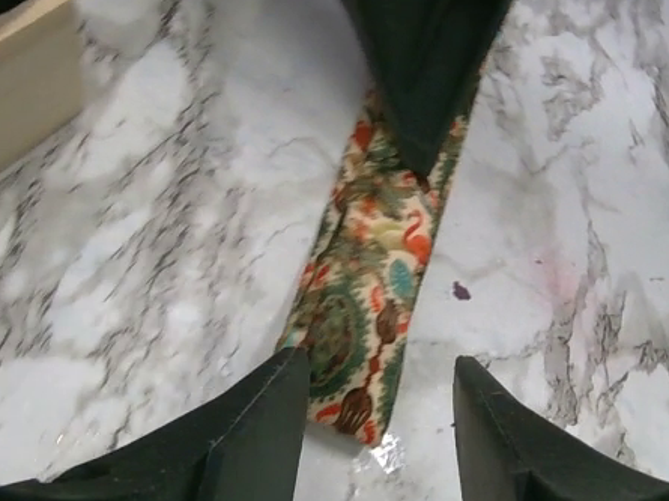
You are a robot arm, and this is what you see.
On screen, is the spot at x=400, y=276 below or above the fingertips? Above
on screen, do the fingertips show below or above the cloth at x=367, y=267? Below
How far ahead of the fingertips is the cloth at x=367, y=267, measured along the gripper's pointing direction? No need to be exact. About 6 cm
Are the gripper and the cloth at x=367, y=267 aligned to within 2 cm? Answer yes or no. No
